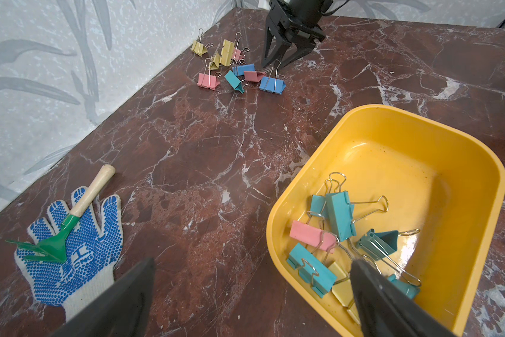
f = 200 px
Which way, right or left, is the correct direction to pan the camera to centre the glove? Answer: left
If this shot were displayed unmirrored, unlike a selfie preview, is the glove on the left or right of the teal clip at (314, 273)? Answer: left
Is the gripper's right side, from the camera's view, the side facing the teal clip? Answer: yes
